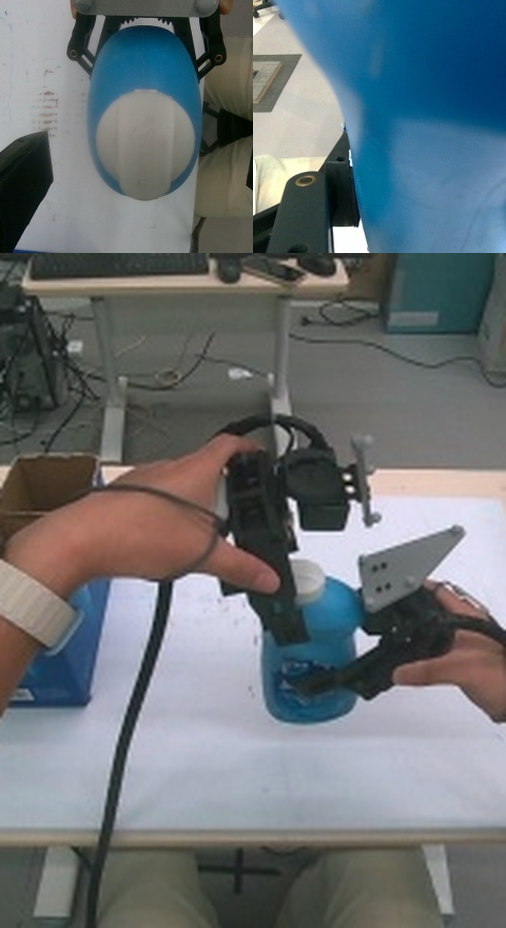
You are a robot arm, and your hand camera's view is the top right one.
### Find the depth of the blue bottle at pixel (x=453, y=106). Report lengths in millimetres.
Roughly 45 millimetres from the viewpoint.

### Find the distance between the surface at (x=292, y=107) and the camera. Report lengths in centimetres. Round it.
Maybe 153 centimetres.

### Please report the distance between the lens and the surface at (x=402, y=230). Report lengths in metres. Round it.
Around 0.07 metres.

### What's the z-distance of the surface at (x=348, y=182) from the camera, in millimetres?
It's roughly 81 millimetres from the lens.

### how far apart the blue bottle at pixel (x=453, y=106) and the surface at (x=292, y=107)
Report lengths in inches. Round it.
They're about 63 inches apart.

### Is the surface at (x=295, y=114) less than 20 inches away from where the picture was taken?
no

